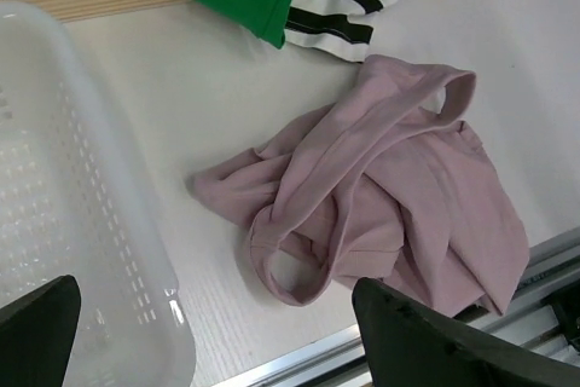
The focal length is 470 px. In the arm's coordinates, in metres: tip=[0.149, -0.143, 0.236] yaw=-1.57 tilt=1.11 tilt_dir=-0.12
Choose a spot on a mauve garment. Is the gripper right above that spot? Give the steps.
Mauve garment: at (376, 185)
Where the gripper would land: (170, 313)
Offset right in the image ≈ 0.166 m
Offset up in the image ≈ 0.107 m
Image right, in the arm's axes = (cos(yaw), sin(yaw)) = (cos(-1.57), sin(-1.57)) = (0.001, -1.000)
Image up, in the arm's axes = (-sin(yaw), cos(yaw)) = (1.000, 0.001)
Move = offset right × image right + offset up × image up = 0.166 × (0.001, -1.000) + 0.107 × (1.000, 0.001) = (0.107, -0.166) m
New position = tip + move = (0.149, -0.143) + (0.107, -0.166) = (0.256, -0.309) m
Length of the move = √(0.107² + (-0.166)²) = 0.197 m
Lined up (within 0.02 m)? 0.197 ≥ 0.02, so no
